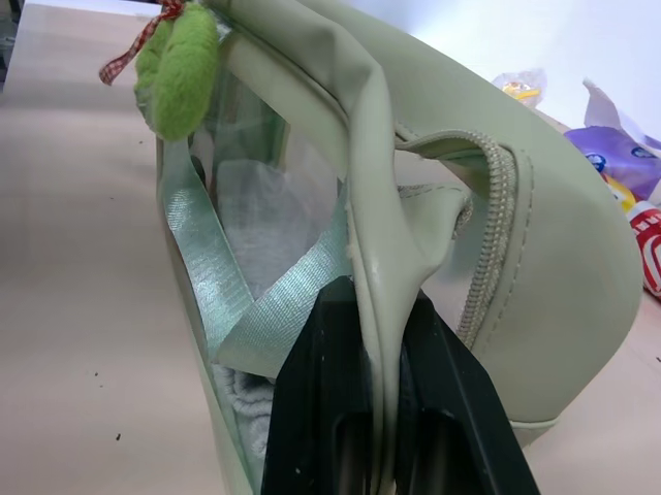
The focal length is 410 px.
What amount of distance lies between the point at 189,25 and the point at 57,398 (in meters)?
0.167

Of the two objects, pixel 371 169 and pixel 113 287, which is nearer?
pixel 371 169

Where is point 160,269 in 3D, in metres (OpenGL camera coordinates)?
(-0.101, -0.014, -0.247)

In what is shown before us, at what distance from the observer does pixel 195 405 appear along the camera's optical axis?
0.190 m

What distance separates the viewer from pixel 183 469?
169mm

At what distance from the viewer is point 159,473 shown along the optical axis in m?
0.166

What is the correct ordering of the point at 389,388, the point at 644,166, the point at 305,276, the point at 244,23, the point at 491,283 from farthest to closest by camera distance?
the point at 644,166
the point at 244,23
the point at 305,276
the point at 491,283
the point at 389,388

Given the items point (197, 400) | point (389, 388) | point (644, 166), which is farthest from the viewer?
point (644, 166)

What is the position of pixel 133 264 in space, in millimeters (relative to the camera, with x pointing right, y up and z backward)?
(-117, -10, -246)

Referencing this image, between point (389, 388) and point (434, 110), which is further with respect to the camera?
point (434, 110)

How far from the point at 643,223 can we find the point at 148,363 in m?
0.386

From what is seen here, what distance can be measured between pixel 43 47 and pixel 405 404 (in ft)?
1.935

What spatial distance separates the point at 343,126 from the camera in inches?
4.33

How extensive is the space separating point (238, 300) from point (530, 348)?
10.5cm

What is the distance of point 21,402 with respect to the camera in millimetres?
175

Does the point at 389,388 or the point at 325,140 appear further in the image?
the point at 325,140

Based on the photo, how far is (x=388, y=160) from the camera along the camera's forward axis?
82 mm

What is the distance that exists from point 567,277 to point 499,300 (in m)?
0.017

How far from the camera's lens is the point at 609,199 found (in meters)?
0.091

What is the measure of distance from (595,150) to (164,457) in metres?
0.461

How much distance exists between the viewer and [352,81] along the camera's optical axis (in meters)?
0.102

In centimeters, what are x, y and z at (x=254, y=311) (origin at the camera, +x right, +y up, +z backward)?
(-2.0, -1.8, -11.2)

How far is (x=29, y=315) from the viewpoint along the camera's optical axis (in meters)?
0.208
